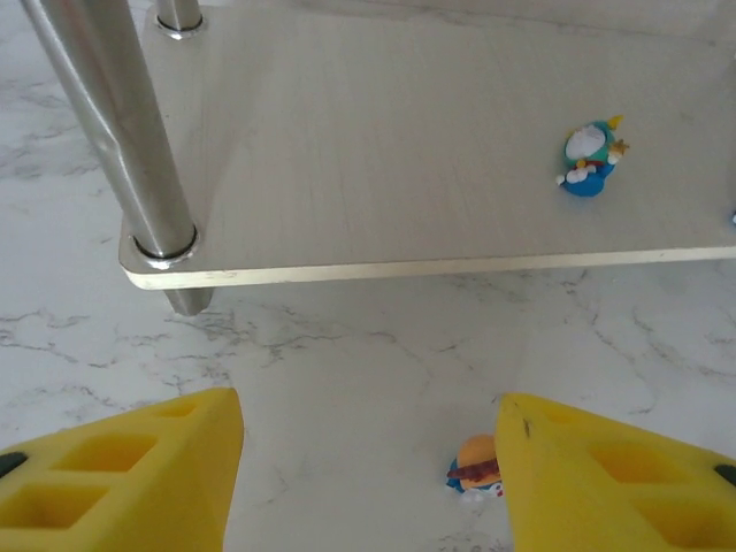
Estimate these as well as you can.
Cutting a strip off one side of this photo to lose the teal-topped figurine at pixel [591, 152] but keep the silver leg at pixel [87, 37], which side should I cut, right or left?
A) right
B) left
A
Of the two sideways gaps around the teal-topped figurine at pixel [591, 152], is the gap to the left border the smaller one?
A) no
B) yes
A
